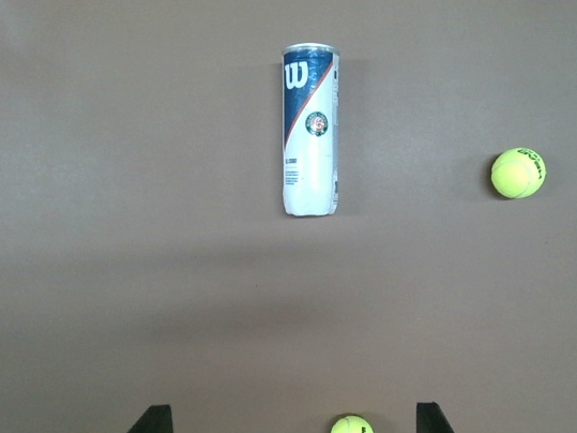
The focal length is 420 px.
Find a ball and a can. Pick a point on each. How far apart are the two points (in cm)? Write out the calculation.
Ball: pixel (518, 170), depth ≈ 53.9 cm
Can: pixel (309, 63), depth ≈ 50.2 cm
Difference across the image ≈ 29.8 cm
Depth difference = 53.9 - 50.2 = 3.7 cm
Distance = √(difference across the image² + depth difference²) = √(29.8² + 3.7²) = 30.0 cm
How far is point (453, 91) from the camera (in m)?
0.571
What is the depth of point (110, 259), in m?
0.628
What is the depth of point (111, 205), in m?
0.613
